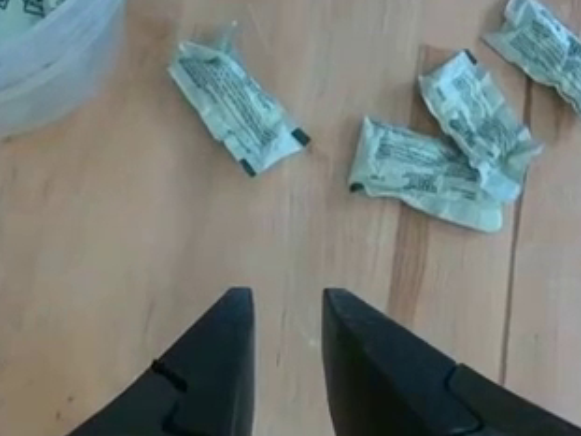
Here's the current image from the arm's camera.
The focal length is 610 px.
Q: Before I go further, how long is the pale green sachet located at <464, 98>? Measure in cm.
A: About 5.0 cm.
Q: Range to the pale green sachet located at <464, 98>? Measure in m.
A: About 0.218 m.
